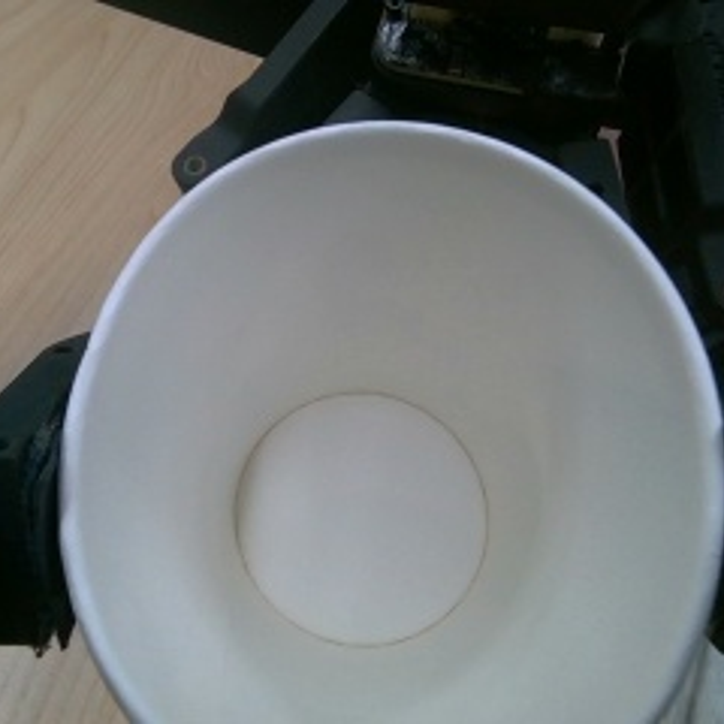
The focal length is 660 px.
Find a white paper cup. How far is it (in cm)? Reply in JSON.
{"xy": [387, 438], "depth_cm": 11.3}
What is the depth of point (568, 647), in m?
0.07
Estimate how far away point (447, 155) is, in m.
0.08
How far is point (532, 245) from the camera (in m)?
0.08
